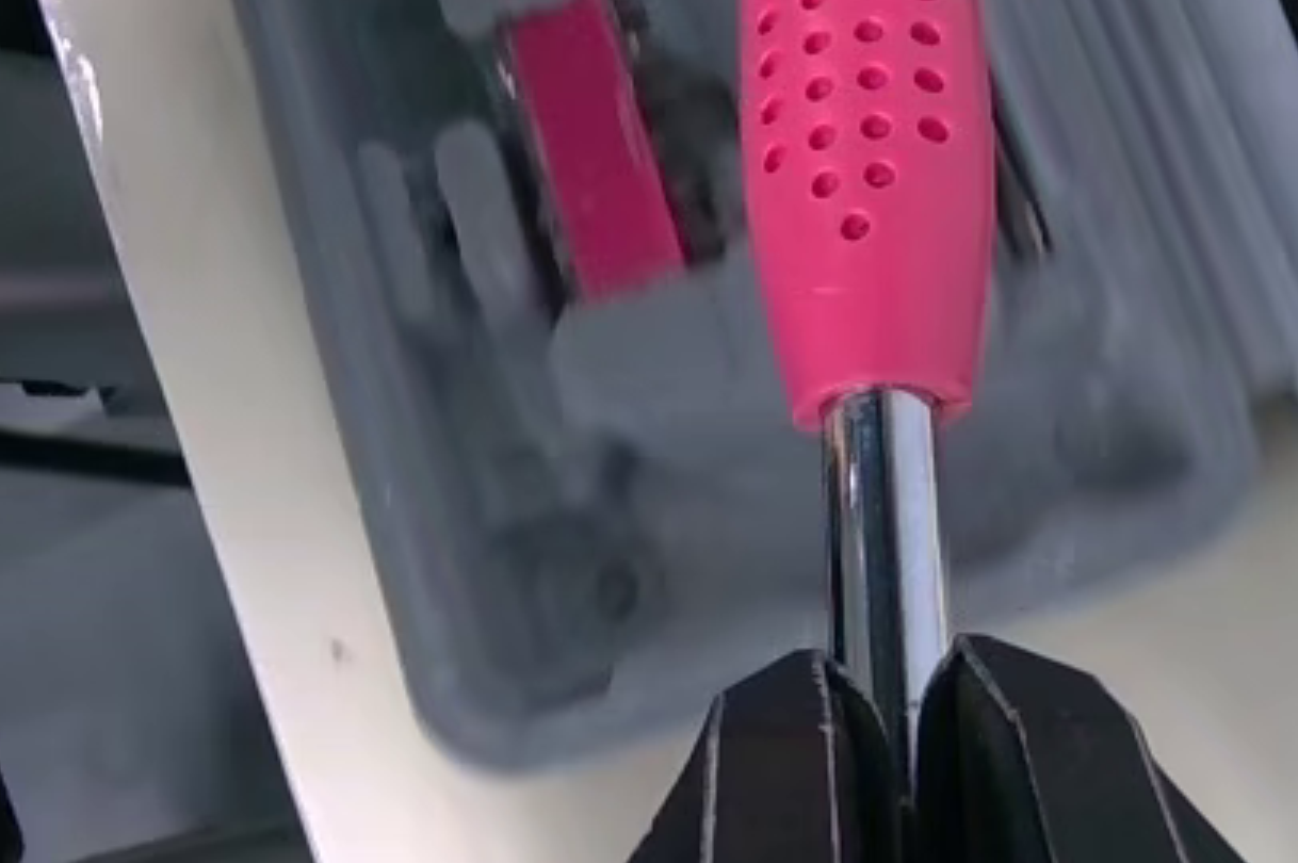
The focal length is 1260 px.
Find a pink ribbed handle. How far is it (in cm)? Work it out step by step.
Location: (871, 113)
Edge pixels: (743, 135), (992, 135)
Apparent size = 992 - 743 = 249 px
Physical size ≈ 2.2 cm
Depth = focal length × physical size / apparent size = 1260 × 2.2 / 249 = 11.1 cm
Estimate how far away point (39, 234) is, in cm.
32.3
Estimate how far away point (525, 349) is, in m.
0.18
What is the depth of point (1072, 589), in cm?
16.3
